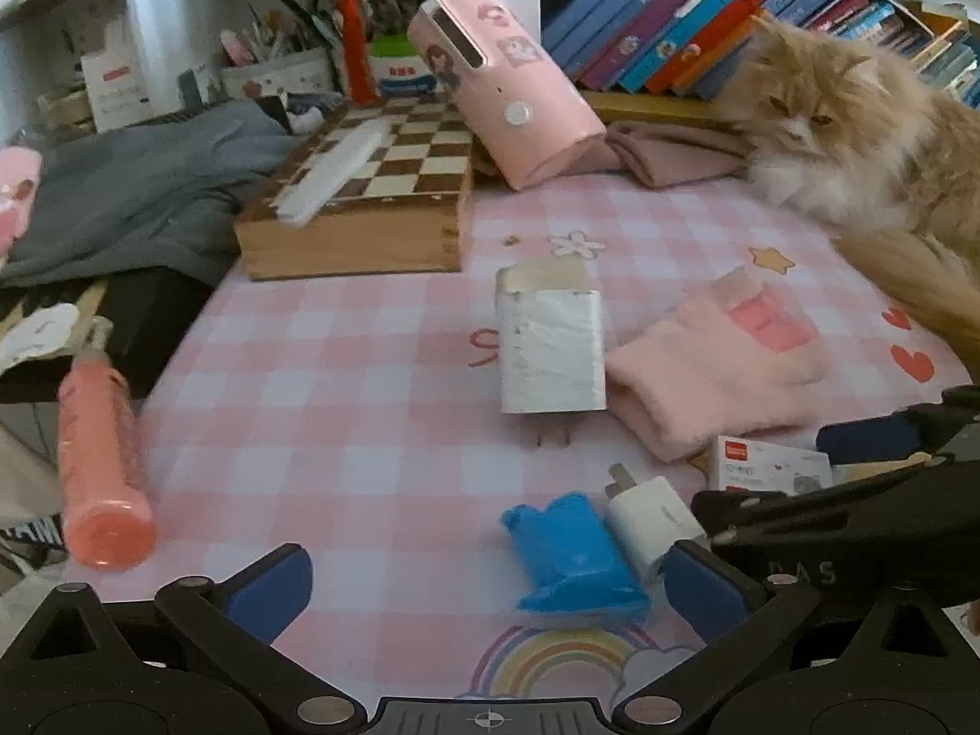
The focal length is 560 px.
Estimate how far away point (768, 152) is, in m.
0.42
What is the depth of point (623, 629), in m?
0.18
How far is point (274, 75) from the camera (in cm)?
54.6
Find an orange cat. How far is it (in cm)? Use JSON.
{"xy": [886, 152], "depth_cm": 33.8}
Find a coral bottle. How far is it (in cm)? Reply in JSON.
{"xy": [98, 458], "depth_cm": 19.3}
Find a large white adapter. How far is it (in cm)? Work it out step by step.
Location: (550, 349)
Opposite edges: (498, 337), (603, 332)
Size in pixels = √((603 − 498)² + (337 − 332)²) = 105 px
Actual size ≈ 4.4 cm
Depth = focal length × actual size ÷ size in pixels = 560 × 4.4 ÷ 105 = 23.5 cm
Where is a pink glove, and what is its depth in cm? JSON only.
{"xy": [721, 364], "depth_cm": 25.1}
